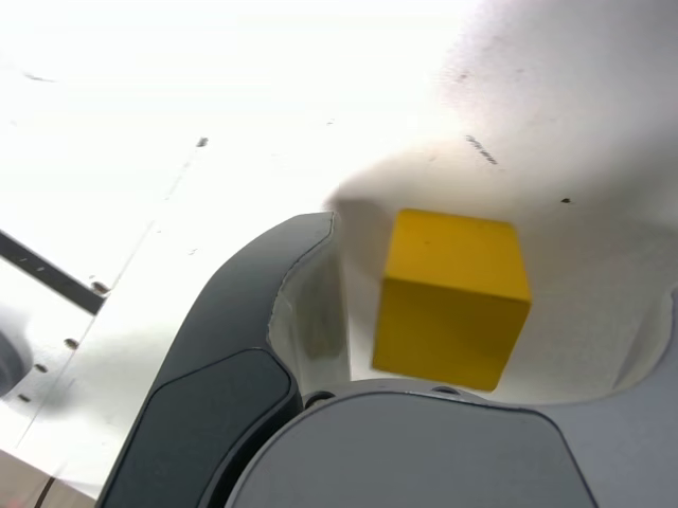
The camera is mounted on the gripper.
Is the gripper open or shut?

Open

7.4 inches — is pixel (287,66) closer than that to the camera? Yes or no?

Yes

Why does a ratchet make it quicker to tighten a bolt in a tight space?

It turns the bolt one way and swings back freely, so you don't have to lift it off and reset it each time.

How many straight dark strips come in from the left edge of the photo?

Just one

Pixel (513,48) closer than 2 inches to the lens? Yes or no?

No

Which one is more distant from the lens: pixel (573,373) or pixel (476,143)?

pixel (573,373)

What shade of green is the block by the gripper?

It isn't green; it's yellow.

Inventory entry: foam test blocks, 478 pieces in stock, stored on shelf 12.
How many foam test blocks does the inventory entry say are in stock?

The entry says there are 478 pieces in stock.

